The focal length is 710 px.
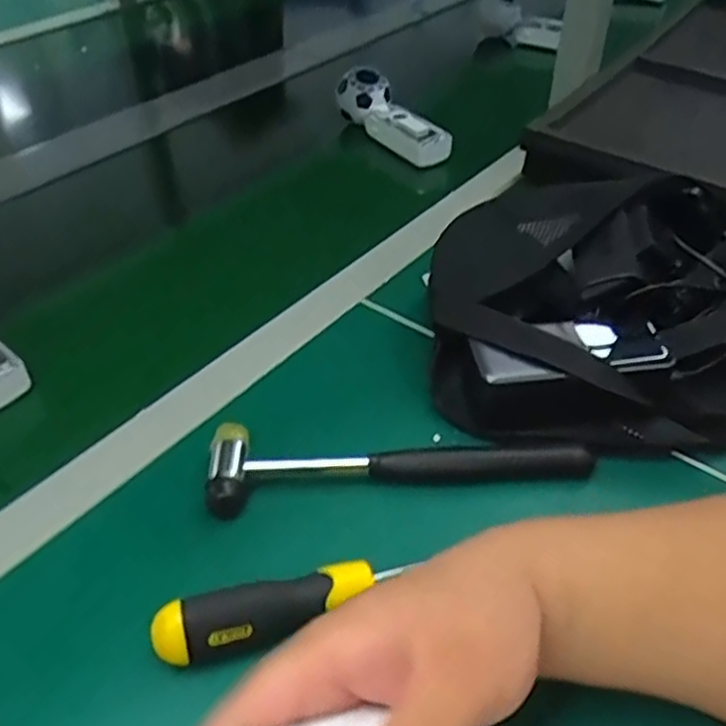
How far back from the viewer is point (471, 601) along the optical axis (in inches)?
10.54

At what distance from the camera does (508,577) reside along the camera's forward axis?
0.283 metres

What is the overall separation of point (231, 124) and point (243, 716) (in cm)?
139.9

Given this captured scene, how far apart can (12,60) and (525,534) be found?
123.7cm

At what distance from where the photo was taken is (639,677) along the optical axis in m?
0.316

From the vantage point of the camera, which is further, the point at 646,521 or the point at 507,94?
the point at 507,94

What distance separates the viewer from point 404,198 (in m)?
0.836

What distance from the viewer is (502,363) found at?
45.6 cm

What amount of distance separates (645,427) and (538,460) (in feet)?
0.275

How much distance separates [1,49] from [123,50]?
18.9 cm

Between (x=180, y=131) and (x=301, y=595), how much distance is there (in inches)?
46.99

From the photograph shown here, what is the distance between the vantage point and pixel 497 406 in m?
0.469

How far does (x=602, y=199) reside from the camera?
0.516 metres

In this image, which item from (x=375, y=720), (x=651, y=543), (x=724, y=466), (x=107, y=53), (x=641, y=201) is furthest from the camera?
(x=107, y=53)

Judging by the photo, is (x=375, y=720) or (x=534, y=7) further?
(x=534, y=7)

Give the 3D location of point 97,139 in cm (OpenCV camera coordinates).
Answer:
(-47.2, -39.8, 125.5)

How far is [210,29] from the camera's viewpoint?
153.0cm

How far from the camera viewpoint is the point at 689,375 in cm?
48.2

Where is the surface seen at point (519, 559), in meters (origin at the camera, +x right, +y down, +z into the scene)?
(0.065, 0.082, 0.293)

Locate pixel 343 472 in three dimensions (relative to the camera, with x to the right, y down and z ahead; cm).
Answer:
(-1.2, 6.9, 44.1)

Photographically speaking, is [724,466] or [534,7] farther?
[534,7]

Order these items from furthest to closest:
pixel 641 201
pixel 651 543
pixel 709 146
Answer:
1. pixel 709 146
2. pixel 641 201
3. pixel 651 543

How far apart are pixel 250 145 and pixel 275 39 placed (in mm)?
281
